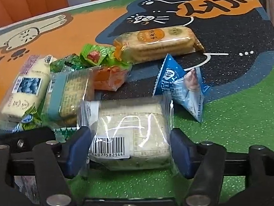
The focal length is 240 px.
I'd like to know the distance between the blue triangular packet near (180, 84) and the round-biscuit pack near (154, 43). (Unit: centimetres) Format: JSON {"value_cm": 8.8}
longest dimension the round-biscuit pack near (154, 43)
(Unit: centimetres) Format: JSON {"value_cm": 9.4}
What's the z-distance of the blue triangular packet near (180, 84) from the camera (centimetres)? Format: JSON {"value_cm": 19.1}
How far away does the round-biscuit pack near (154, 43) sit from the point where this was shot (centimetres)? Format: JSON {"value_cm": 26.6}
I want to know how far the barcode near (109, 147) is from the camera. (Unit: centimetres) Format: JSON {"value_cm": 13.5}
